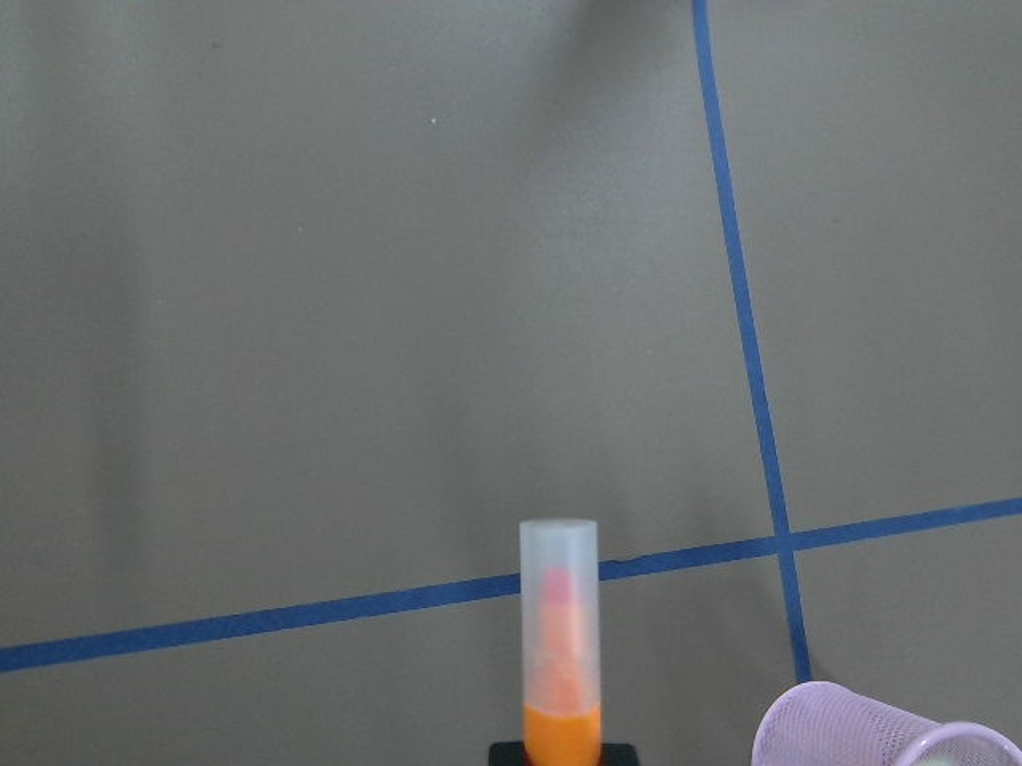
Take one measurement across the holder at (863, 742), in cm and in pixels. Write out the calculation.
Actual span: about 10.7 cm
Edge pixels: (760, 723), (976, 723)
Span in pixels = 976 - 760 = 216 px
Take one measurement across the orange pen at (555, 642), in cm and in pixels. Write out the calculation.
Actual span: about 1.7 cm
Edge pixels: (523, 643), (600, 641)
Span in pixels = sqrt((600 - 523)^2 + (643 - 641)^2) = 77 px
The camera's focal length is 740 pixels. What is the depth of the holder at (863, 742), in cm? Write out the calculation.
Depth = focal length * actual span / span in pixels = 740 * 10.7 / 216 = 36.7 cm
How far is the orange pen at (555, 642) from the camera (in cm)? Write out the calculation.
Depth = focal length * actual span / span in pixels = 740 * 1.7 / 77 = 16.3 cm
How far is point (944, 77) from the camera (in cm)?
49.4
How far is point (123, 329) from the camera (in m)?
0.345
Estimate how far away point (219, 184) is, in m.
0.365
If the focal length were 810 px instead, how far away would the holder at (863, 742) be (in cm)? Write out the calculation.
Depth = focal length * actual span / span in pixels = 810 * 10.7 / 216 = 40.1 cm
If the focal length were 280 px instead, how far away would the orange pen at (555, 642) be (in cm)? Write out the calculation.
Depth = focal length * actual span / span in pixels = 280 * 1.7 / 77 = 6.2 cm
